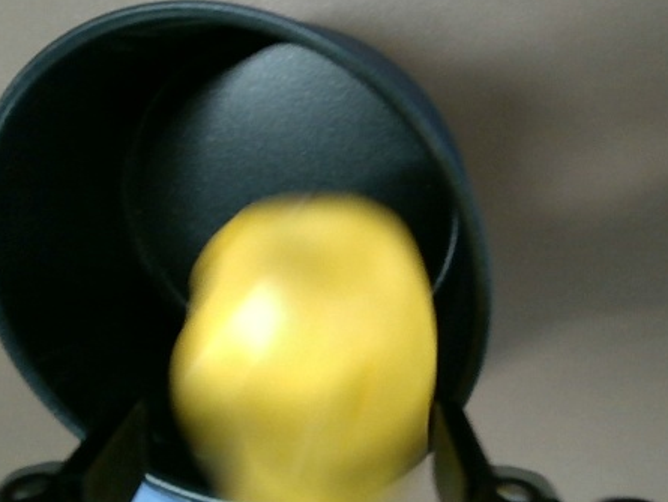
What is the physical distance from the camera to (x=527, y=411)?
0.269 meters

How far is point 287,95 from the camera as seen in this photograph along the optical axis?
23.1 centimetres

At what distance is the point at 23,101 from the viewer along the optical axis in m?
0.176

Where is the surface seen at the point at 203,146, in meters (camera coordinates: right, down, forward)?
(-0.055, -0.044, 0.243)

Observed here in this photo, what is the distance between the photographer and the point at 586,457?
0.271 meters

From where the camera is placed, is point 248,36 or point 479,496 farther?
point 248,36

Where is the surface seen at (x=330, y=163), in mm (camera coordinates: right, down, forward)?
(-1, -36, 237)

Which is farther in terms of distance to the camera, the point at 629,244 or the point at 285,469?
the point at 629,244

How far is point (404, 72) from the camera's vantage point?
225 millimetres

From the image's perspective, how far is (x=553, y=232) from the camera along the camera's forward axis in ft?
0.778

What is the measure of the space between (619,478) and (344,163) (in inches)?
7.52

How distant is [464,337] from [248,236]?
71mm

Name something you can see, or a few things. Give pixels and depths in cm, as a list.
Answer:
- potato (308, 344): 14.8 cm

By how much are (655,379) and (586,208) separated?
0.271 ft

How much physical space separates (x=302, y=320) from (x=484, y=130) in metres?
0.124

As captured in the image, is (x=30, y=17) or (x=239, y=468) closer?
(x=239, y=468)

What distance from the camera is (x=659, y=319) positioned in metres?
0.240

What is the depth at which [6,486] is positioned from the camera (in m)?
0.115
